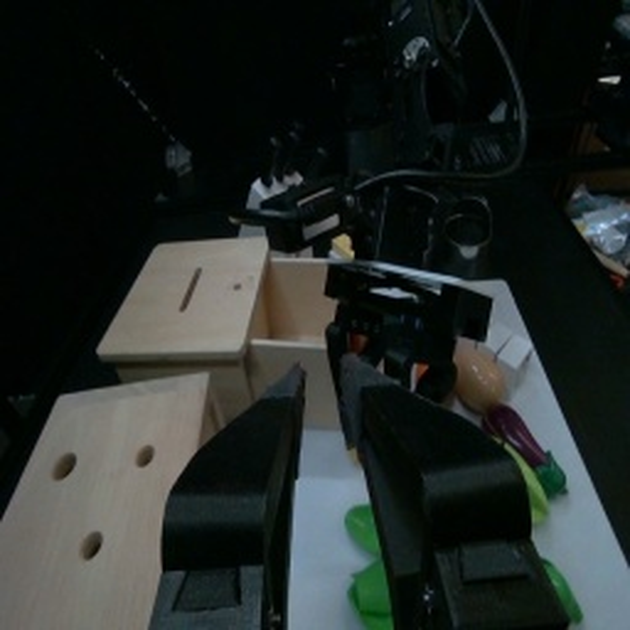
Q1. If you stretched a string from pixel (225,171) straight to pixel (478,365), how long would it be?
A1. roughly 0.656 meters

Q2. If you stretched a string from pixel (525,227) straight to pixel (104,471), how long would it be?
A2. roughly 0.597 meters

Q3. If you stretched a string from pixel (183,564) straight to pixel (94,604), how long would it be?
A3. roughly 0.184 meters

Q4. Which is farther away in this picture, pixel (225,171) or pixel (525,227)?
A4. pixel (225,171)

